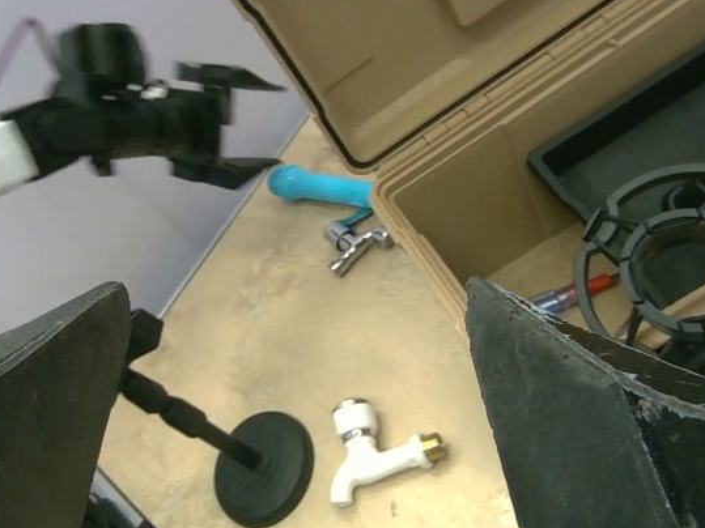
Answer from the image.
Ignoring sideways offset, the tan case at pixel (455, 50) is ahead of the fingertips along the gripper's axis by 13.6 inches.
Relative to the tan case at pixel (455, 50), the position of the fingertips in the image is lower.
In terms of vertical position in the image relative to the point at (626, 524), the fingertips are further up.
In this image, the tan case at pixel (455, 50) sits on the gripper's right.
